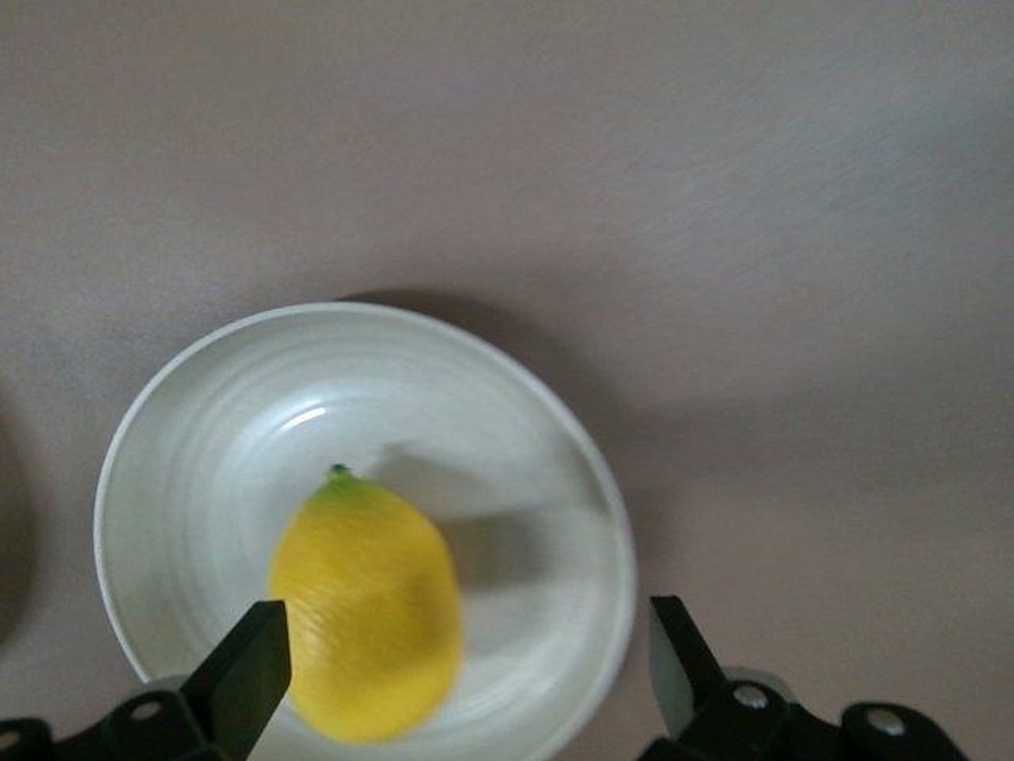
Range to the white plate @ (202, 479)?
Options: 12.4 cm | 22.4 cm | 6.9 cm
22.4 cm
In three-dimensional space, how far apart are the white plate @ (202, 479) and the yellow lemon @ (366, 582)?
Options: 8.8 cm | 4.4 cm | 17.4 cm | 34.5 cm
8.8 cm
